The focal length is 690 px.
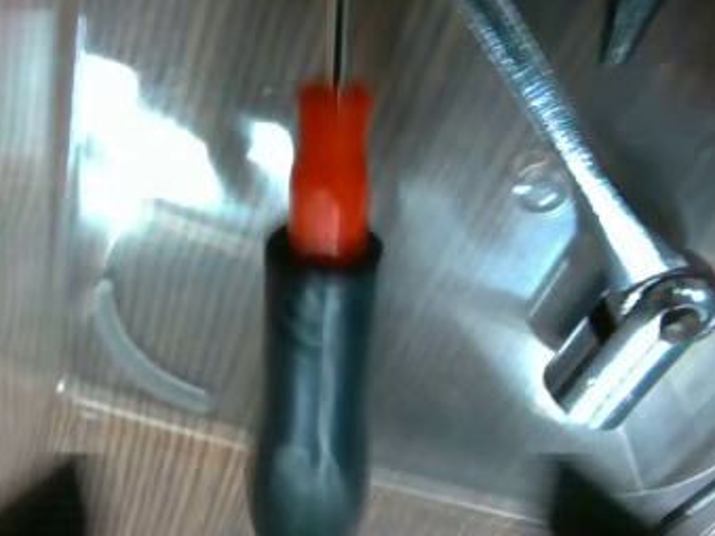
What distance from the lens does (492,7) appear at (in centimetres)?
10.0

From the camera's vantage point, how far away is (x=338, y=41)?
105 mm

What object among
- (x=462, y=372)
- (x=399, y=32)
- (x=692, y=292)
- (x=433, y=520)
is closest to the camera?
(x=399, y=32)

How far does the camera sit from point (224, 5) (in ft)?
0.34

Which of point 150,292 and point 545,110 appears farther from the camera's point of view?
point 150,292

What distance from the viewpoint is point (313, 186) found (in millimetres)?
103

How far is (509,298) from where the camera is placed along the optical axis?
0.13m

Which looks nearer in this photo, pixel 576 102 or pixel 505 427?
pixel 576 102

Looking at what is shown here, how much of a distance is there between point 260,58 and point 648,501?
13.7 centimetres

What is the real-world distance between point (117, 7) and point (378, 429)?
10.6cm

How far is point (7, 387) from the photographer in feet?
0.53

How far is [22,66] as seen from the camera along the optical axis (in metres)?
0.11

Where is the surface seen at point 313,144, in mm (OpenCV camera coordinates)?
(-7, -19, 102)

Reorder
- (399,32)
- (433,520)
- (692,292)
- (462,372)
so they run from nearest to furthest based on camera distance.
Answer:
1. (399,32)
2. (692,292)
3. (462,372)
4. (433,520)

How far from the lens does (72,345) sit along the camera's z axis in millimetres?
151

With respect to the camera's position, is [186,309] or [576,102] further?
[186,309]

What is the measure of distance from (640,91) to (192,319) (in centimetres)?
9.5

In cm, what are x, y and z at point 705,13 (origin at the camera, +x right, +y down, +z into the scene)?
(5.0, -3.7, 9.9)

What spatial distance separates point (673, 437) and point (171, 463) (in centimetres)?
12.0

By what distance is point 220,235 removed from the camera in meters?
0.13

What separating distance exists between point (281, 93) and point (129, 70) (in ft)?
0.08

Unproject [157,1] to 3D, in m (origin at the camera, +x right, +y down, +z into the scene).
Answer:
(-0.031, -0.041, 0.102)
